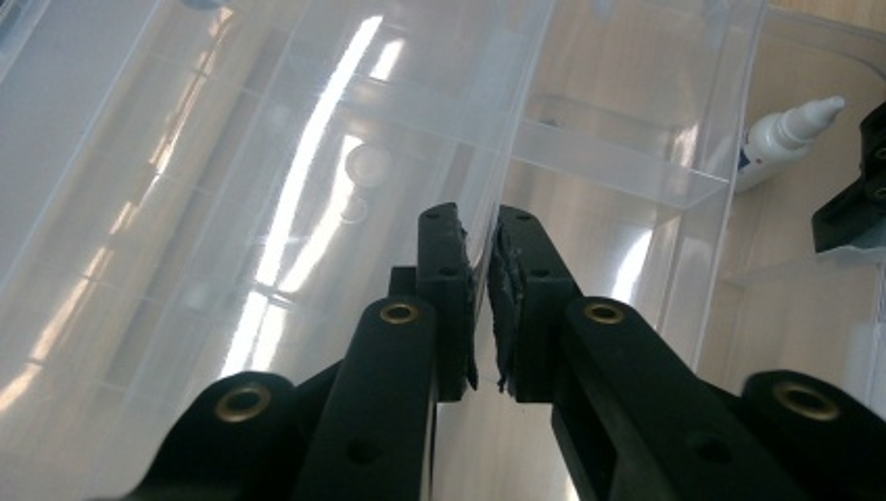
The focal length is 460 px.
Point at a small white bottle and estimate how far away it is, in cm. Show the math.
Position in the image: (780, 138)
Edge pixels: (769, 116), (798, 157)
Size in pixels = √((798 − 769)² + (157 − 116)²) = 50 px
Actual size ≈ 2.7 cm
Distance = focal length × actual size / size in pixels = 460 × 2.7 / 50 = 24.8 cm
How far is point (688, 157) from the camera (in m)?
0.307
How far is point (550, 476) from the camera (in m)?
0.264
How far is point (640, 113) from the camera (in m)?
0.314
